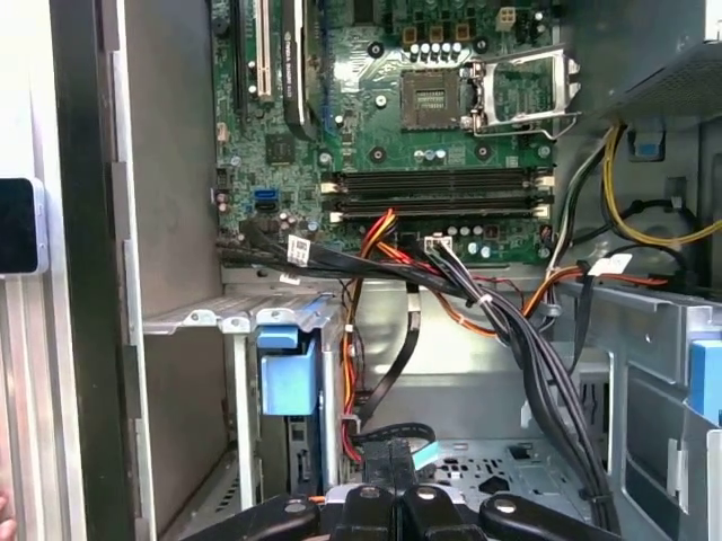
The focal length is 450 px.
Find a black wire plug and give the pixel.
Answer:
(408,431)

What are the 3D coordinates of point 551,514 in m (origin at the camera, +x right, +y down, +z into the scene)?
(0.044, 0.054, 0.100)

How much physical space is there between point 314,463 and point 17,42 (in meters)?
0.395

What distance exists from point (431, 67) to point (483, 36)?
0.042 metres

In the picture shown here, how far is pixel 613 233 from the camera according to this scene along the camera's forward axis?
32.6cm

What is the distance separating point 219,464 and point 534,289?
262 mm

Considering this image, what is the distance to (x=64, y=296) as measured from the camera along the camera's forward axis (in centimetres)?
36.3

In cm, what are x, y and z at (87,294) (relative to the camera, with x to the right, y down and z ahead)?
(-11.0, 0.8, 18.0)

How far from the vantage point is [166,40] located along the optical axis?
0.855ft

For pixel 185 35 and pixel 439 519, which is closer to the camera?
pixel 439 519

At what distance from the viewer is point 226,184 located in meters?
0.325

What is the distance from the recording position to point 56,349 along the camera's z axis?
1.205 ft

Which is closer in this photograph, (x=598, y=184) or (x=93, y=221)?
(x=93, y=221)

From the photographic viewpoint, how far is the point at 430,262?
10.90 inches

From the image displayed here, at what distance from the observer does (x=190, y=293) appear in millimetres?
289

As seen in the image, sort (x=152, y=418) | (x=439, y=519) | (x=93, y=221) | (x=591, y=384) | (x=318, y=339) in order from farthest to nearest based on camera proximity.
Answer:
(x=591, y=384) > (x=152, y=418) > (x=318, y=339) > (x=93, y=221) > (x=439, y=519)

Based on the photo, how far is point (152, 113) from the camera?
244 mm

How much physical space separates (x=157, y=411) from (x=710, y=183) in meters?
0.390
